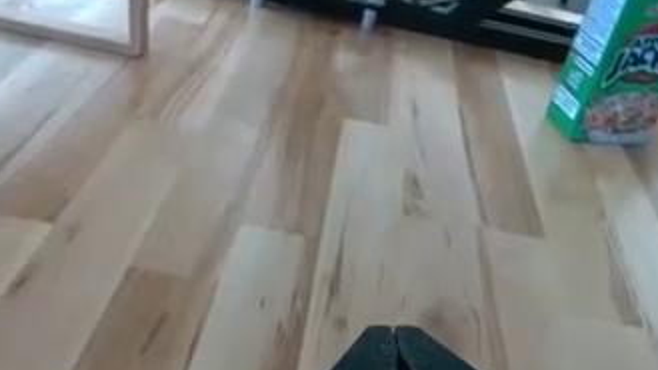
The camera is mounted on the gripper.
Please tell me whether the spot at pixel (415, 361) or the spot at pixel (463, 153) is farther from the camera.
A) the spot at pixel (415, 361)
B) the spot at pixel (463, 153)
B
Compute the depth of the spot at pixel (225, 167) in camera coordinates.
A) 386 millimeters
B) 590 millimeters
A
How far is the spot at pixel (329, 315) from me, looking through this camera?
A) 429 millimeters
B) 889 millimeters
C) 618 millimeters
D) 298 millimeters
D
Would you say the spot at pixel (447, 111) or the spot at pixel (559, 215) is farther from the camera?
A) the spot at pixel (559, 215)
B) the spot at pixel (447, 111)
B
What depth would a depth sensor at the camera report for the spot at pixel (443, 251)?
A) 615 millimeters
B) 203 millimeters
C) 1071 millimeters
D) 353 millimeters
D
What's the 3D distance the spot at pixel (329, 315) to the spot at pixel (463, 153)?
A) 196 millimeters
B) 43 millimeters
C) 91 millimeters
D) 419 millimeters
A
